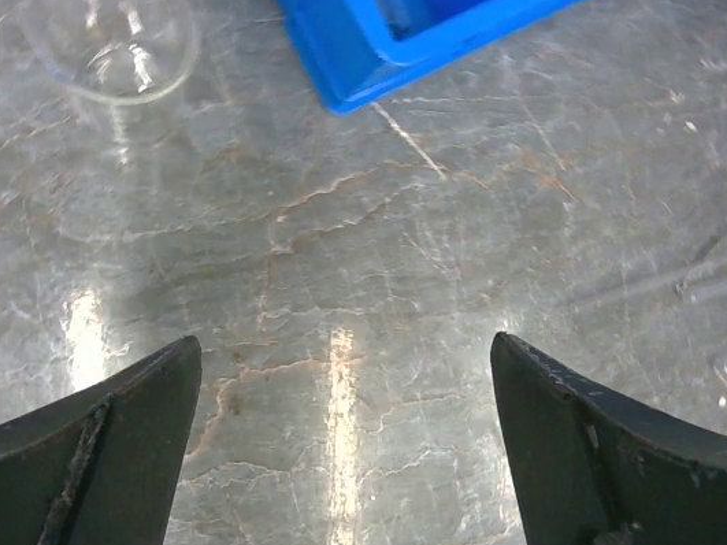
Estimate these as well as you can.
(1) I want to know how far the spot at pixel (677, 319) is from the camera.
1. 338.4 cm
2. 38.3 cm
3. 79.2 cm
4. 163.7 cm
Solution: 2
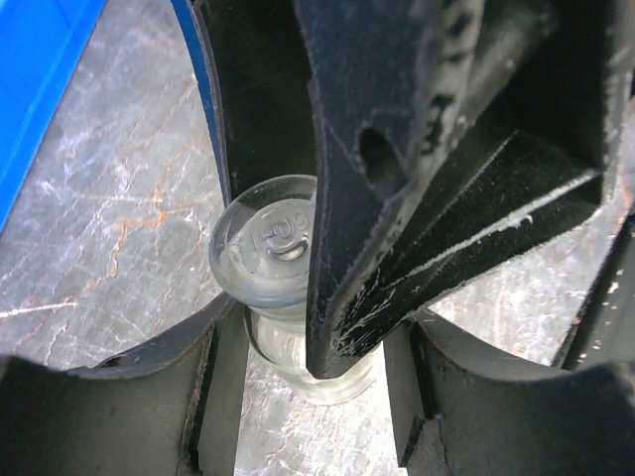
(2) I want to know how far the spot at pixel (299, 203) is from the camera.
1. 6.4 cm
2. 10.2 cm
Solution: 2
